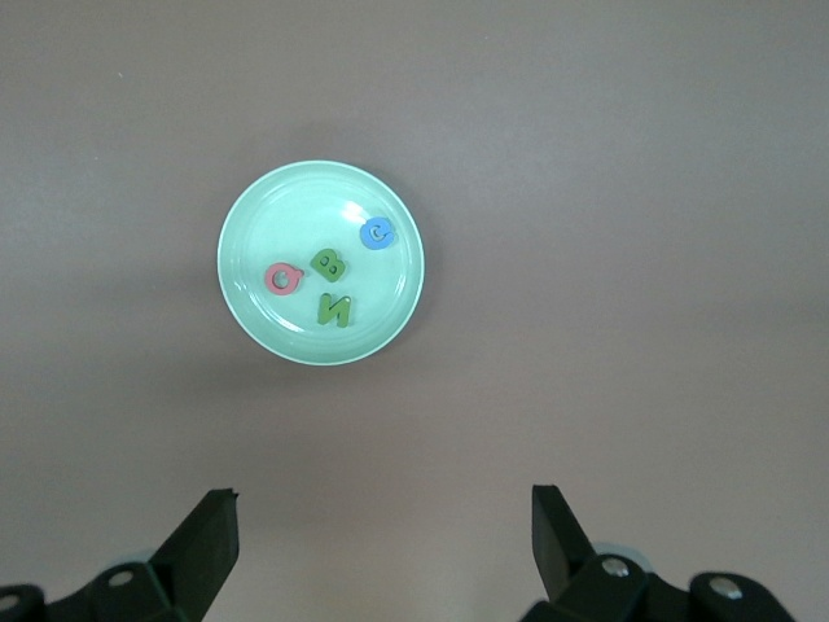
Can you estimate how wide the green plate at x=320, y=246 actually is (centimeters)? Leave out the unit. 19.7
